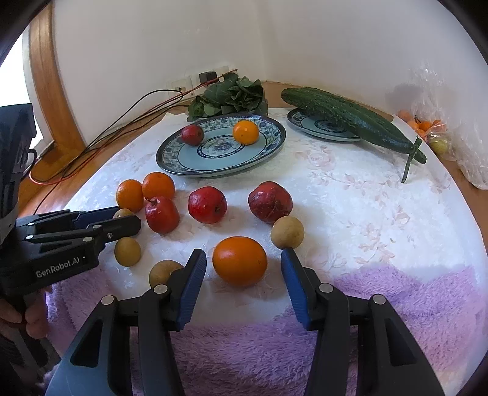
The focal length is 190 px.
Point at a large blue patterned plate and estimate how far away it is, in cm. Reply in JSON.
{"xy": [219, 156], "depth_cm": 23.0}
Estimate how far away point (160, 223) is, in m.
0.14
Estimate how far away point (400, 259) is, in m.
0.11
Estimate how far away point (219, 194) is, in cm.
14.9
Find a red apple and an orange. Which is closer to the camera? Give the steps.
Red apple: at (207, 204), depth ≈ 14.3 cm
Orange: at (239, 260), depth ≈ 9.9 cm
Compare the depths: 9.9 < 14.3
Answer: orange
